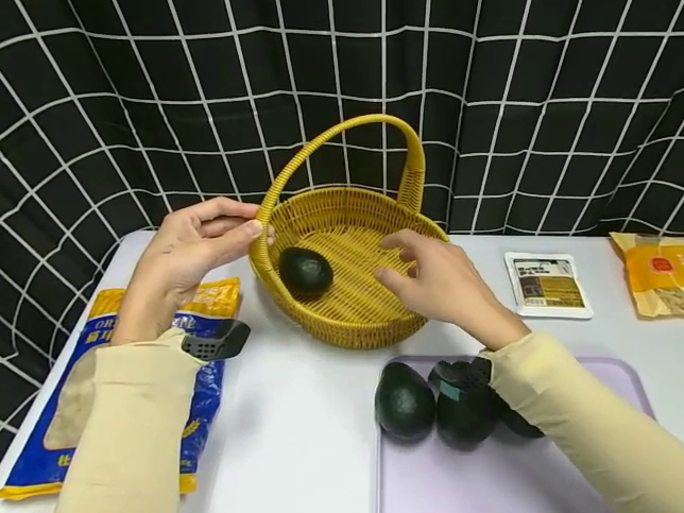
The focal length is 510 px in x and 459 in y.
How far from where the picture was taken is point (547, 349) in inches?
15.22

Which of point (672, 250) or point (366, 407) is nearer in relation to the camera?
point (366, 407)

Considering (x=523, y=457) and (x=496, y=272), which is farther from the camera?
(x=496, y=272)

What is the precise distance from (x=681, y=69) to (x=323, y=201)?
47.7cm

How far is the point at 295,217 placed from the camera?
727mm

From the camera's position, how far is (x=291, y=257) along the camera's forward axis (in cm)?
65.9

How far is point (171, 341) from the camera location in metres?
0.427

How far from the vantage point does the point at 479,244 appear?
0.721 metres

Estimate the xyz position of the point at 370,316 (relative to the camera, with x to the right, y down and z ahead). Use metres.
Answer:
(0.038, 0.085, 0.657)

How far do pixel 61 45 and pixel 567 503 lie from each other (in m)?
0.735

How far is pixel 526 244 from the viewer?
718mm

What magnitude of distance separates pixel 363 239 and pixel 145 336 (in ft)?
1.273

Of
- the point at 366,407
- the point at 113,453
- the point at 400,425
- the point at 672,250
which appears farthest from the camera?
the point at 672,250

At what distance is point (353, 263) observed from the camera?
0.713 meters

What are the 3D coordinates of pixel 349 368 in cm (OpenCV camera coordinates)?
(1.0, 14.9, 61.8)

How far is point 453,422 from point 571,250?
0.344 m

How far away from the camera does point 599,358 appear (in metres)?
0.590

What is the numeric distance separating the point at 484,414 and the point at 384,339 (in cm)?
15.2

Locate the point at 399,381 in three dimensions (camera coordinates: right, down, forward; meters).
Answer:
(0.063, 0.150, 0.554)

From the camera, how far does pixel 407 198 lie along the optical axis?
2.195 ft

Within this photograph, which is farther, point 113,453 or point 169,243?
point 169,243

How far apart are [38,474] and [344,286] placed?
0.379 m

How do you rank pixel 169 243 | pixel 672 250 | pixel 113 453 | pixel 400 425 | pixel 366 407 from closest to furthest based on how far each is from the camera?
pixel 113 453 → pixel 169 243 → pixel 400 425 → pixel 366 407 → pixel 672 250
